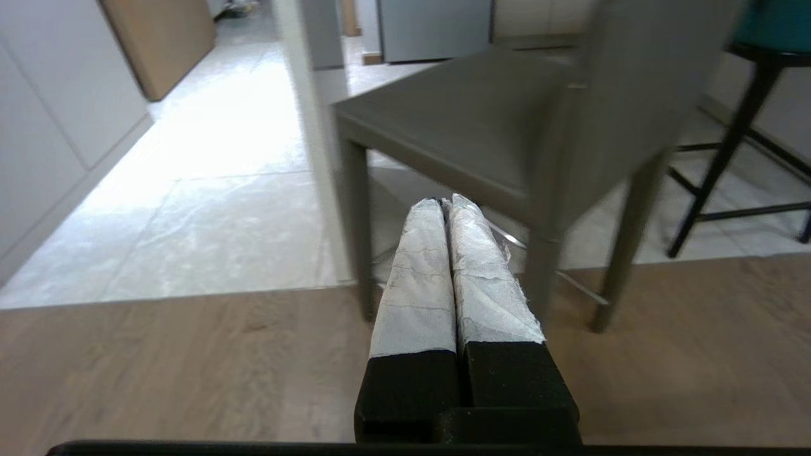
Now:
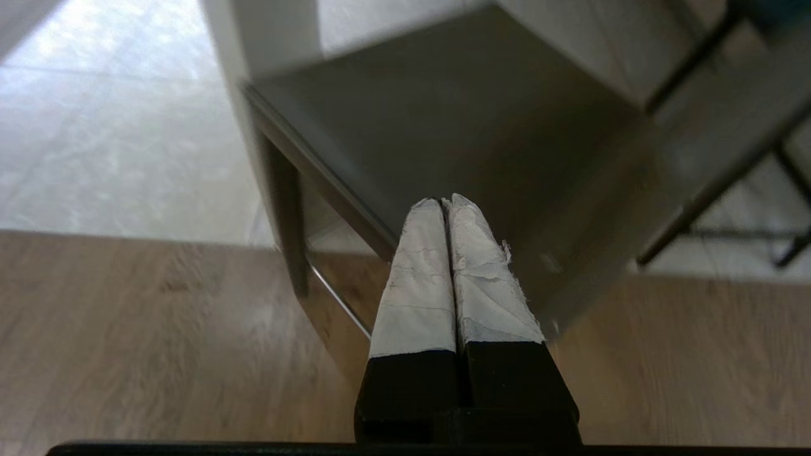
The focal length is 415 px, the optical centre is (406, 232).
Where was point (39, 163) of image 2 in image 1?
[133, 249]
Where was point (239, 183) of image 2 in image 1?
[299, 242]
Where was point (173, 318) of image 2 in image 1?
[258, 352]
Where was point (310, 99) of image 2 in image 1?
[378, 109]
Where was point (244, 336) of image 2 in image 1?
[323, 359]
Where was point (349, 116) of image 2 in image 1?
[409, 114]
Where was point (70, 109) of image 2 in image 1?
[154, 208]
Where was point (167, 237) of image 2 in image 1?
[244, 290]
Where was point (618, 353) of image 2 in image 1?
[672, 330]
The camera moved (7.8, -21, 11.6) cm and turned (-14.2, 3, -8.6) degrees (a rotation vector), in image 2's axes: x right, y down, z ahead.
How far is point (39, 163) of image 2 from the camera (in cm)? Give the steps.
Match in image 1: (133, 249)
Lens distortion: small
With the camera's turn undone = (133, 249) rotated by (14.2, -3, 8.6) degrees = (99, 98)
Disparity in y = 98 - 163 = -65 px
Pixels from centre = 98 - 232 = -134 px
Depth = (focal length * move down - pixels from centre * move ahead) / disparity = (415 * (-21) - (-134) * 11.6) / (-65) = (-8715 - (-1554.4)) / (-65) = -7160.6 / (-65) = 110.2 cm
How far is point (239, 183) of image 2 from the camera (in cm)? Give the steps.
Match in image 1: (299, 242)
Lens distortion: small
With the camera's turn undone = (299, 242) rotated by (14.2, -3, 8.6) degrees = (279, 118)
Disparity in y = 118 - 183 = -65 px
Pixels from centre = 118 - 232 = -114 px
Depth = (focal length * move down - pixels from centre * move ahead) / disparity = (415 * (-21) - (-114) * 11.6) / (-65) = (-8715 - (-1322.4)) / (-65) = -7392.6 / (-65) = 113.7 cm
